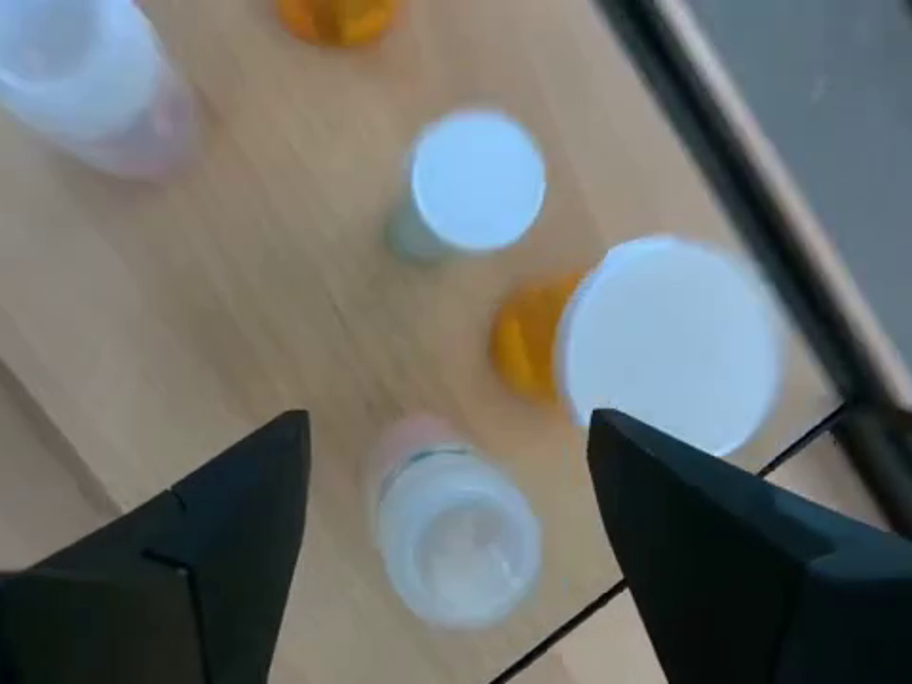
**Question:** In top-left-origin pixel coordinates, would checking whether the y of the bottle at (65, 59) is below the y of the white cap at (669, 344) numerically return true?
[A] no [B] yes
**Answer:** B

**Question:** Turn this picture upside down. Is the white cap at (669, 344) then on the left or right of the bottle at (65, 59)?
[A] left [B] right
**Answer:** A

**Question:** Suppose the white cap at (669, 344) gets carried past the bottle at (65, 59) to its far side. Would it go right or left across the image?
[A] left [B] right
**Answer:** A

